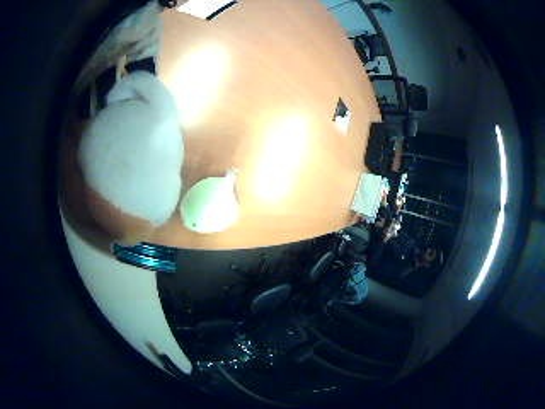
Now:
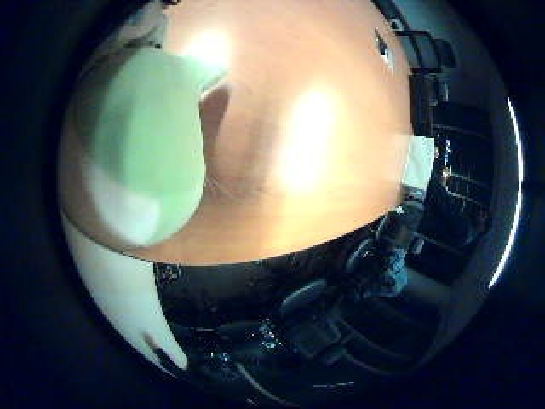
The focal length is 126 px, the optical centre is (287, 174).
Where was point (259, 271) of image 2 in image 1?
[234, 277]
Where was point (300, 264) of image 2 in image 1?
[269, 273]
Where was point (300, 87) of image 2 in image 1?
[266, 176]
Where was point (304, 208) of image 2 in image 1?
[264, 225]
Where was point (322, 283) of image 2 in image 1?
[288, 287]
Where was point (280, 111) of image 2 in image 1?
[256, 188]
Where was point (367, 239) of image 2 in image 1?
[328, 252]
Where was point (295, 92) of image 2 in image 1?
[263, 179]
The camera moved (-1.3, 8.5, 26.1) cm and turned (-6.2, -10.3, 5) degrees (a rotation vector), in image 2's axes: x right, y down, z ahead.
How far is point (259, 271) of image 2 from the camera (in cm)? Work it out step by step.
Same point in image 1: (234, 277)
Lens distortion: too large to triangulate
Estimated depth ≈ 114.4 cm
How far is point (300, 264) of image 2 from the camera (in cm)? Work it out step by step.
Same point in image 1: (269, 273)
Lens distortion: too large to triangulate
Estimated depth ≈ 144.5 cm
